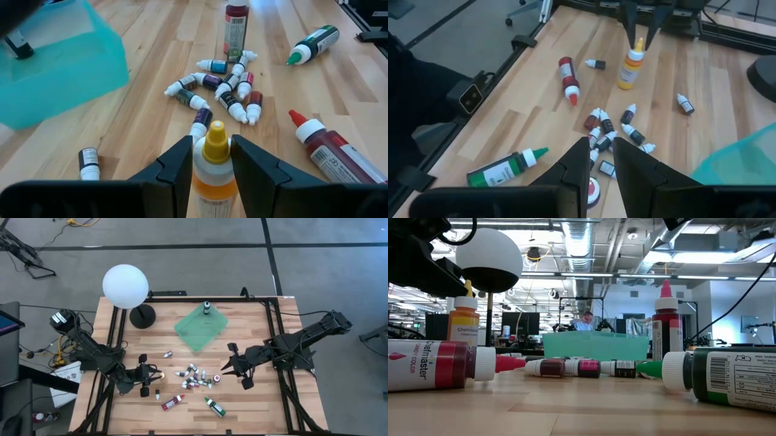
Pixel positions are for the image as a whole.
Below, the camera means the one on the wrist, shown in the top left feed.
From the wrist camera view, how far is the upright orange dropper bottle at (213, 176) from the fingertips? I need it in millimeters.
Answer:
About 17 mm.
